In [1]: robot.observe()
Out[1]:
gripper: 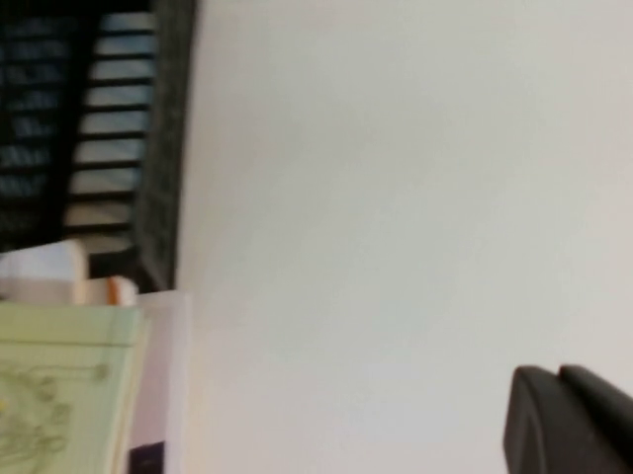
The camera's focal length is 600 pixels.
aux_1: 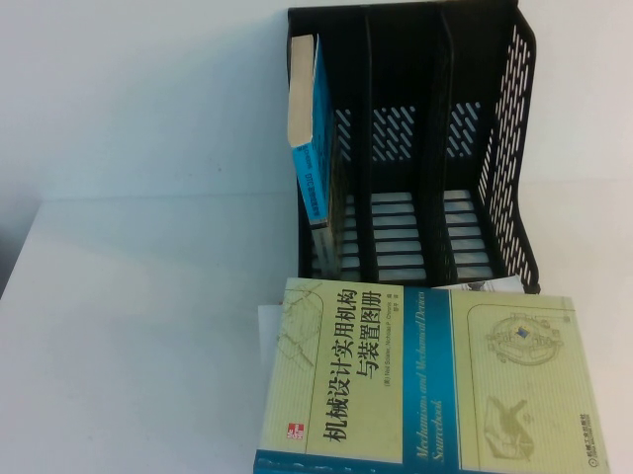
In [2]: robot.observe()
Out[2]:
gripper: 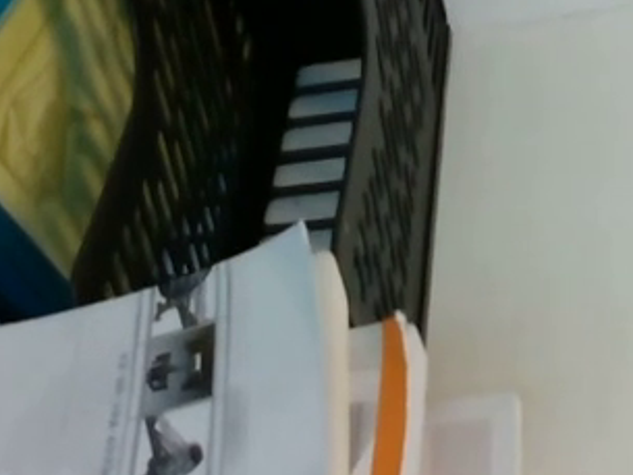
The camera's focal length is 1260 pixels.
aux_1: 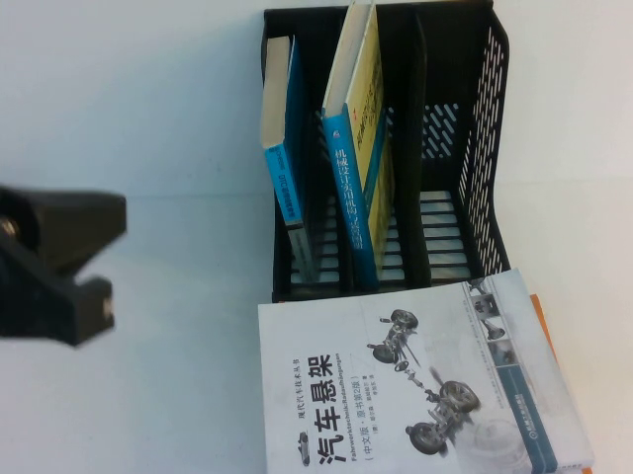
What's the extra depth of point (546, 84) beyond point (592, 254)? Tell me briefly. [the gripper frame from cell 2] Roughly 8.0 centimeters.
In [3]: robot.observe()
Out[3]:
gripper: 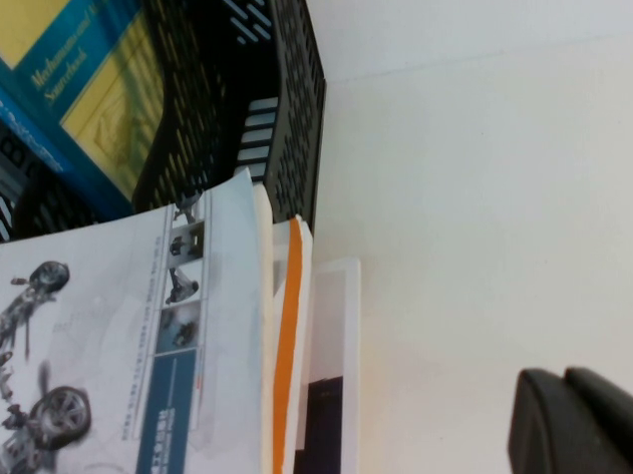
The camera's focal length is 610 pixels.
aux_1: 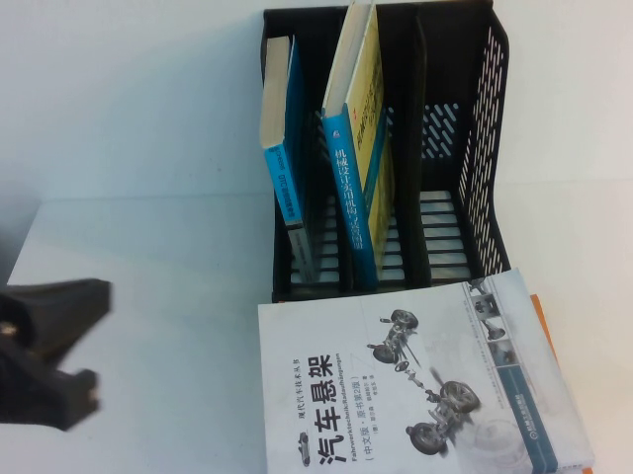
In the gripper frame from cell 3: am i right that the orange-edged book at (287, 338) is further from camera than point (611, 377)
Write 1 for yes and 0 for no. 0
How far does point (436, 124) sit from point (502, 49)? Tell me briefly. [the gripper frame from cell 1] About 9.0 centimeters, straight-line.
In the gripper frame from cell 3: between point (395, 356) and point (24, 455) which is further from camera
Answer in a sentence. I think point (395, 356).
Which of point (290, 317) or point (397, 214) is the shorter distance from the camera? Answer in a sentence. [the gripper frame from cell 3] That would be point (290, 317).
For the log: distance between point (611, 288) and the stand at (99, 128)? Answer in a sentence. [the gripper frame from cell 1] It's about 35.7 centimeters.
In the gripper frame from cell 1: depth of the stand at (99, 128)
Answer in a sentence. It's about 41.1 centimeters away.
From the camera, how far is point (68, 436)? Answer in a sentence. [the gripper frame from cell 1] Point (68, 436) sits about 23.3 centimeters away.
